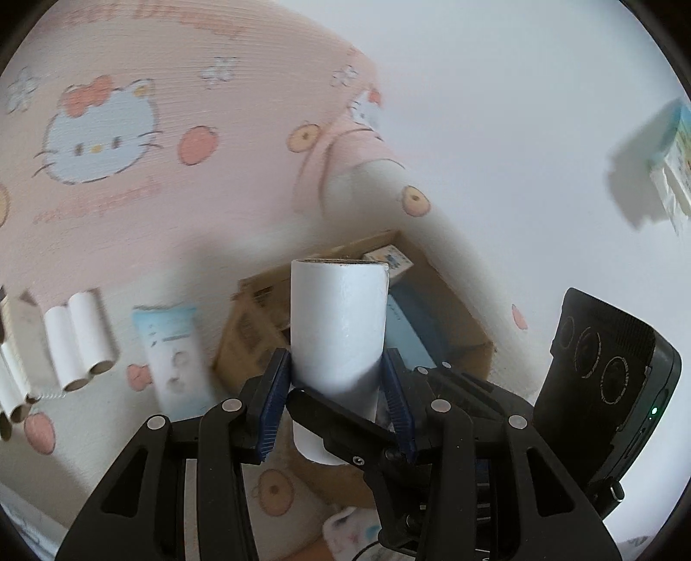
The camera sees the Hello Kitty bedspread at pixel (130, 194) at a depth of 27.3cm.
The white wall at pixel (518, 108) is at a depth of 34.1cm.
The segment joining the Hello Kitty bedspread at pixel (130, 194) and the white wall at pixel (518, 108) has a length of 68.7cm.
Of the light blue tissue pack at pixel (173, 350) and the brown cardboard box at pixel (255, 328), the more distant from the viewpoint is the light blue tissue pack.
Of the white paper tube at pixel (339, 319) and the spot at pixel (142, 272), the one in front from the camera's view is the white paper tube at pixel (339, 319).
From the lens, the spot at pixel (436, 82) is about 40.1cm away.
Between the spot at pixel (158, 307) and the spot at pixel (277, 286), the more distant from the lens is the spot at pixel (158, 307).
